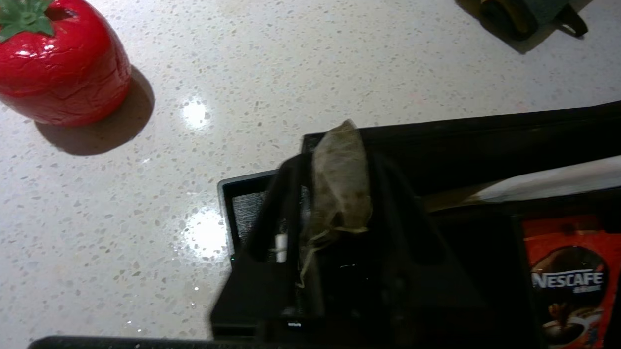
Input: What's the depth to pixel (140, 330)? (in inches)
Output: Around 6.8 inches.
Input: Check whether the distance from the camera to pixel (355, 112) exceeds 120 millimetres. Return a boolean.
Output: True
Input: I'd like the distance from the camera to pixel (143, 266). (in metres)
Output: Estimated at 0.186 metres.
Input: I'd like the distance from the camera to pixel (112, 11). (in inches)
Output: It's roughly 10.2 inches from the lens.
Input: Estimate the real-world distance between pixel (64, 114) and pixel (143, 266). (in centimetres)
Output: It's about 10.0 centimetres.
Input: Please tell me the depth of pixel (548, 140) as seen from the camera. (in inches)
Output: Its depth is about 5.7 inches.
